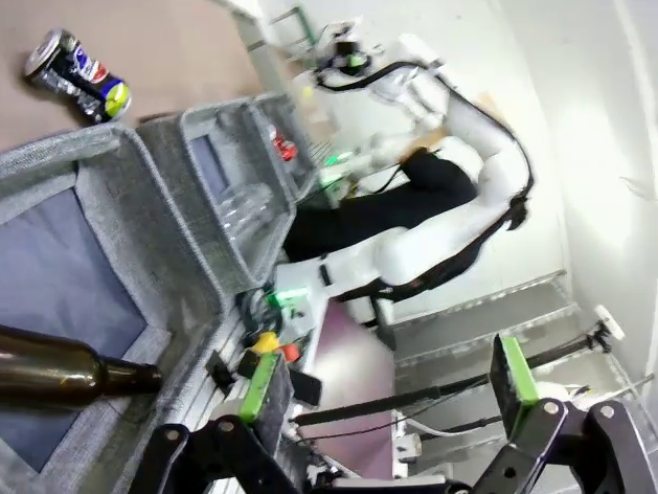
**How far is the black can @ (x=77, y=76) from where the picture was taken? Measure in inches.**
11.8 inches

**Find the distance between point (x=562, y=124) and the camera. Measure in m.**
2.506 metres

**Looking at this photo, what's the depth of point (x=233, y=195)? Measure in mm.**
633 millimetres

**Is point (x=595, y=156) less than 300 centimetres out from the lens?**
Yes

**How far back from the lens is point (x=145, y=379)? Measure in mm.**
298 millimetres

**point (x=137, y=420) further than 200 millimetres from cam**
Yes

